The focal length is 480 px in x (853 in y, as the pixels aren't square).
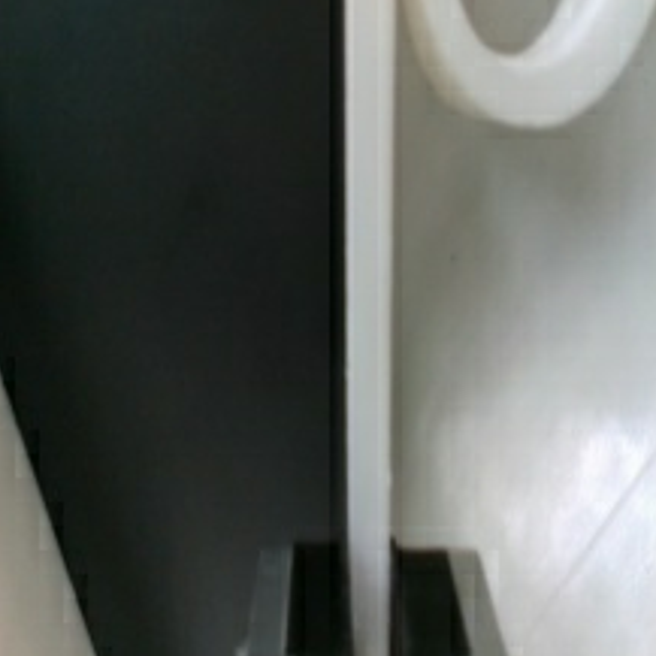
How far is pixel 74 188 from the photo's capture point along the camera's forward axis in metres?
0.101

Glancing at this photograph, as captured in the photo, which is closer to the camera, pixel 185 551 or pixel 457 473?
pixel 457 473

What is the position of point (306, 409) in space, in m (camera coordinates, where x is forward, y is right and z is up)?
(0.105, -0.005, -0.010)

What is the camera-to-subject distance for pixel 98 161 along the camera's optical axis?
0.100m

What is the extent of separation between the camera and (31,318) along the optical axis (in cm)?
10.6

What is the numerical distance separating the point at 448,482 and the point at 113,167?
0.249ft

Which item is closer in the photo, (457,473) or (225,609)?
(457,473)

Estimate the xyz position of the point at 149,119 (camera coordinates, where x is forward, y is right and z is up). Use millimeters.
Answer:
(98, -36, 24)

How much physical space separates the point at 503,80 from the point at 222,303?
62 mm

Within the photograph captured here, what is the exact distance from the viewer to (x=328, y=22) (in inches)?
3.68

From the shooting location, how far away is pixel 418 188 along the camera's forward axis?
0.257 ft

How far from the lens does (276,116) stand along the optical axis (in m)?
0.096

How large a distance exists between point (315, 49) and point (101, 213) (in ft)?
0.161

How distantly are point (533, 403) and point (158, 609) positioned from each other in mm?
88

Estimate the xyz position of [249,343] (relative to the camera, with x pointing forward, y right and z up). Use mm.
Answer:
(104, -17, -2)

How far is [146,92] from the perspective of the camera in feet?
0.319

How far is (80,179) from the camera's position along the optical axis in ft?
0.330

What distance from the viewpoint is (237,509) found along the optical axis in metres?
0.110

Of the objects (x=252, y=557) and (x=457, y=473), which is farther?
(x=252, y=557)

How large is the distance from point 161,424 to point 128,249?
0.075 ft

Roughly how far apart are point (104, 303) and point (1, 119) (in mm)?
29
